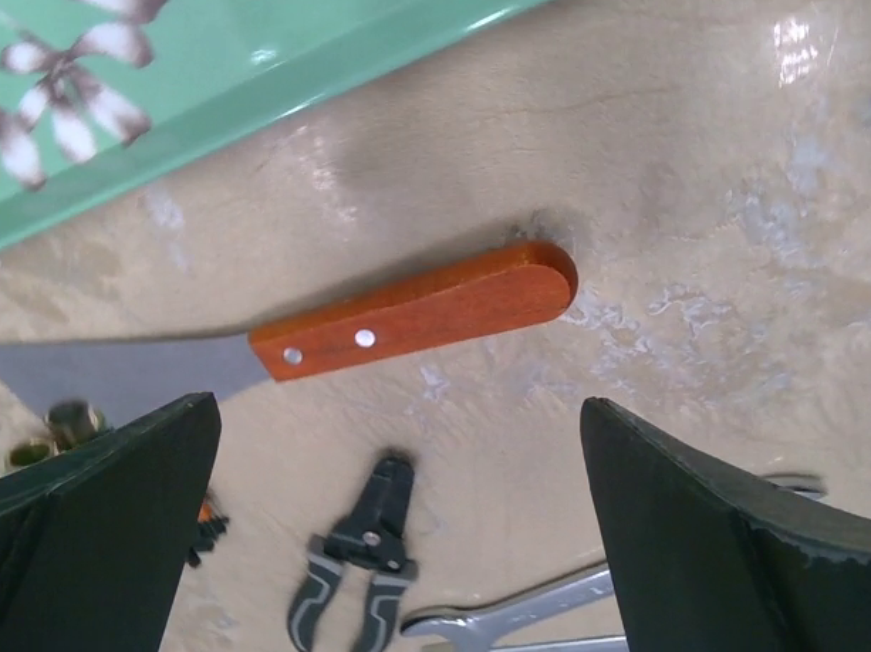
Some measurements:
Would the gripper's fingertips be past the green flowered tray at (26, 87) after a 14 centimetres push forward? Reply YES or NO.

YES

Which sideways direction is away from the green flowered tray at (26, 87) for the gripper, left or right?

Right

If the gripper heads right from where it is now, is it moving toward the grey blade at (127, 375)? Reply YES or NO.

NO

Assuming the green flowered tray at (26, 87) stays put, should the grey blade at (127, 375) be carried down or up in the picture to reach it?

Up

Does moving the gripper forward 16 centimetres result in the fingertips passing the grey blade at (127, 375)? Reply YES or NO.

YES

